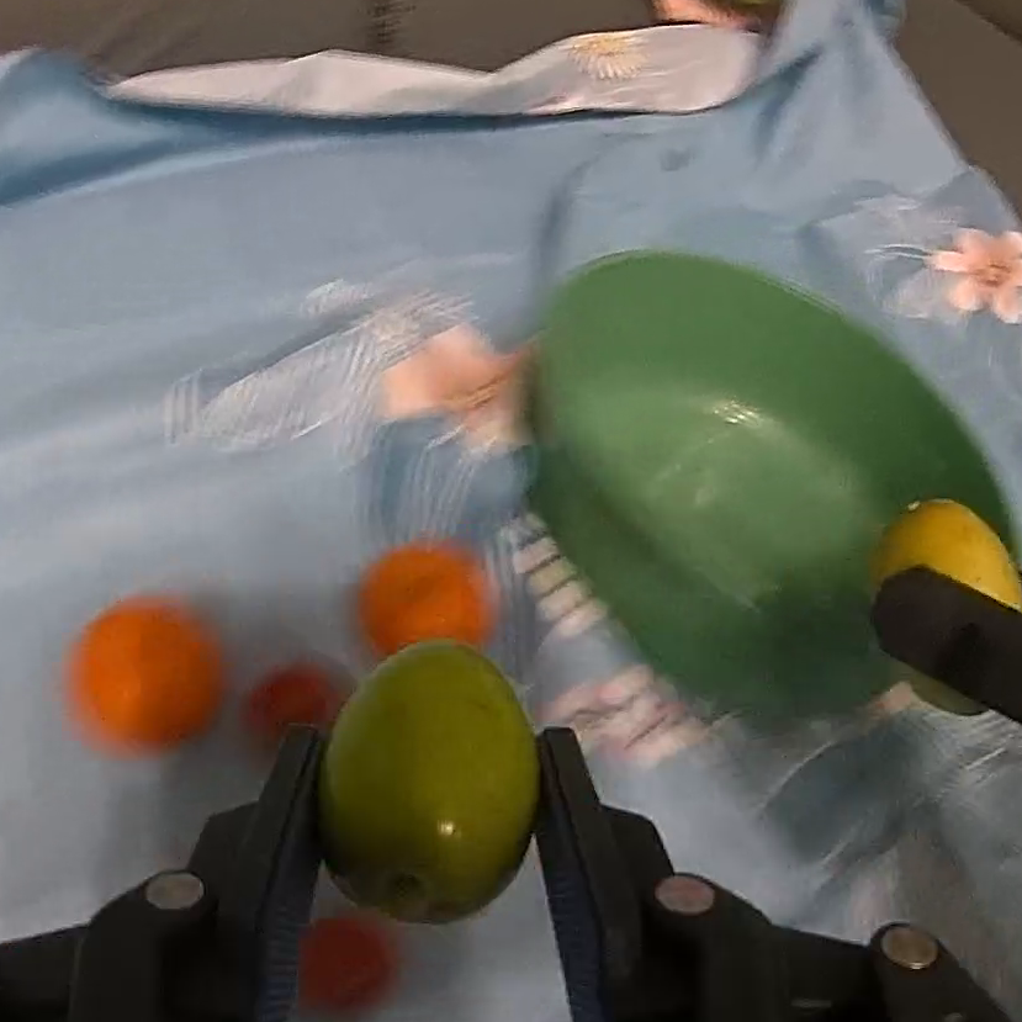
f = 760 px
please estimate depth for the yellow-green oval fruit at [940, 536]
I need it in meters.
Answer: Roughly 0.127m.
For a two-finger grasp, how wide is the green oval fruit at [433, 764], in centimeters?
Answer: 3.0cm, roughly.
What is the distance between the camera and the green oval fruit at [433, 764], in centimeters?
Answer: The green oval fruit at [433, 764] sits about 9.7cm away.
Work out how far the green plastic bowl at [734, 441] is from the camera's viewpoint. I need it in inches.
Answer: Close to 13.2in.
